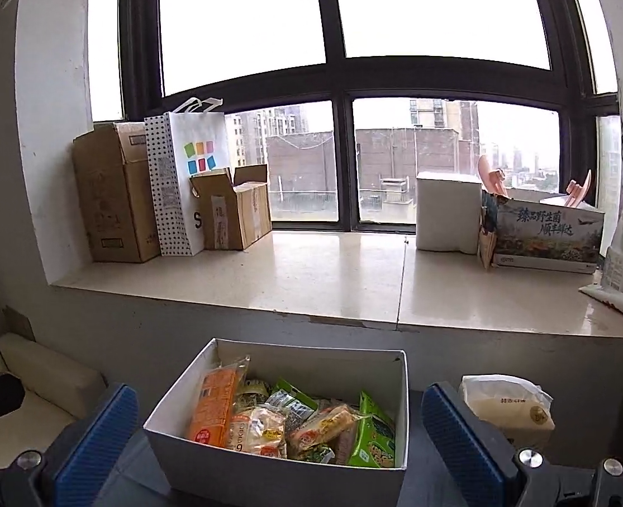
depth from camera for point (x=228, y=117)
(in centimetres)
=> Approx. 107.6cm
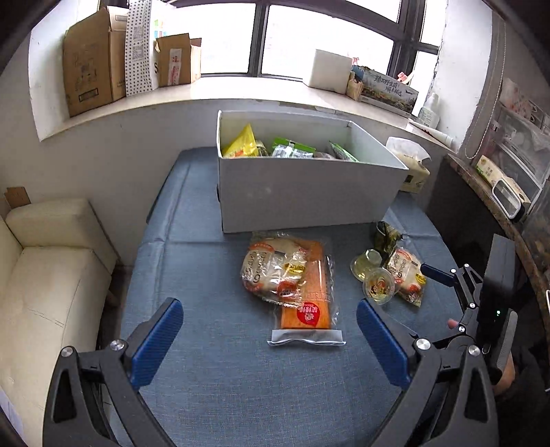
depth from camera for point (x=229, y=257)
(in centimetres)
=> Approx. 27.2cm
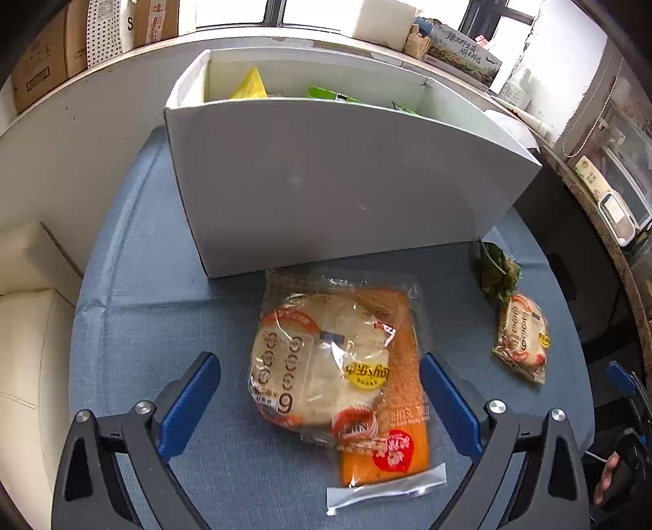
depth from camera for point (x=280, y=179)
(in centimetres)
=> Approx. 10.9cm
